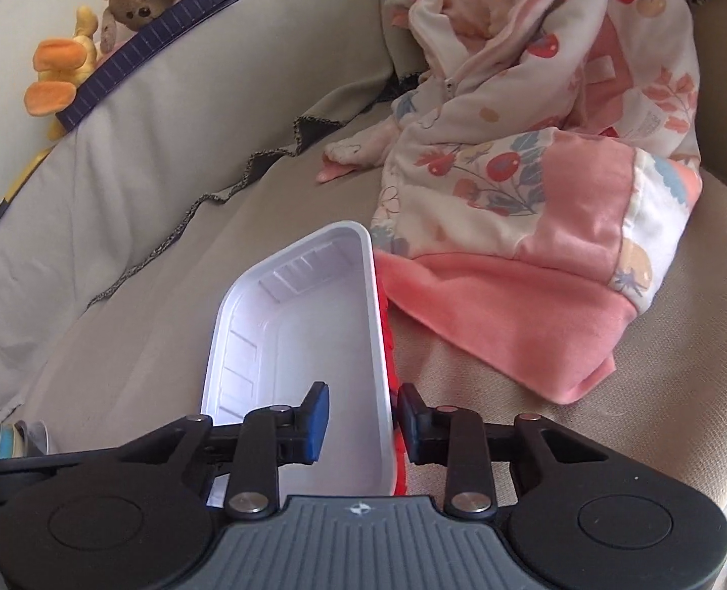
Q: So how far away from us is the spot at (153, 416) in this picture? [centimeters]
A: It's 26.1 centimeters away.
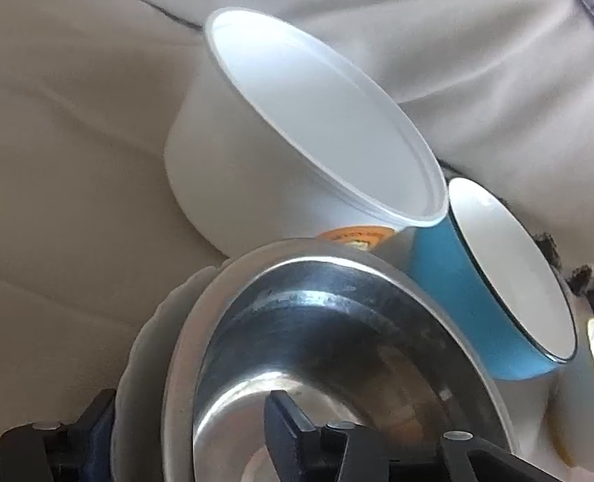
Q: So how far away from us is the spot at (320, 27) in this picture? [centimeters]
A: It's 47.3 centimeters away.
